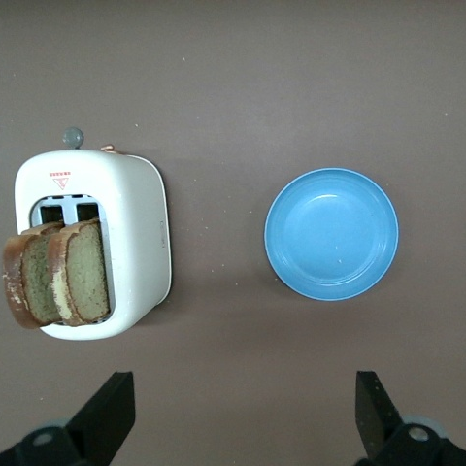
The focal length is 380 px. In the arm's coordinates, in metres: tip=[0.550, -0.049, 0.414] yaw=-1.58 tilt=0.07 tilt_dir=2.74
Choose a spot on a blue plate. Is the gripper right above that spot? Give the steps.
Blue plate: pixel (331, 233)
Going straight down, the gripper lands at: (270, 238)
Error right in the picture ~ 0.092 m
Error up in the picture ~ 0.004 m
Picture right, in the arm's axes = (cos(yaw), sin(yaw)) = (cos(-1.58), sin(-1.58)) = (-0.009, -1.000)
Picture up, in the arm's axes = (-sin(yaw), cos(yaw)) = (1.000, -0.009)
Move = error right * picture right + error up * picture up = 0.092 * (-0.009, -1.000) + 0.004 * (1.000, -0.009) = (0.003, -0.092) m
New position = tip + move = (0.550, -0.049) + (0.003, -0.092) = (0.553, -0.141) m
Length of the move = sqrt(0.003**2 + (-0.092)**2) = 0.092 m
Lined up (within 0.02 m)? 0.092 >= 0.02, so no
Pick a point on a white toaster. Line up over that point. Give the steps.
White toaster: pixel (136, 243)
Going straight down, the gripper lands at: (270, 238)
Error right in the picture ~ -0.158 m
Error up in the picture ~ 0.014 m
Picture right, in the arm's axes = (cos(yaw), sin(yaw)) = (cos(-1.58), sin(-1.58)) = (-0.009, -1.000)
Picture up, in the arm's axes = (-sin(yaw), cos(yaw)) = (1.000, -0.009)
Move = error right * picture right + error up * picture up = -0.158 * (-0.009, -1.000) + 0.014 * (1.000, -0.009) = (0.015, 0.158) m
New position = tip + move = (0.550, -0.049) + (0.015, 0.158) = (0.565, 0.109) m
Length of the move = sqrt(0.015**2 + 0.158**2) = 0.159 m
Lined up before moving (within 0.02 m)? 0.159 >= 0.02, so no
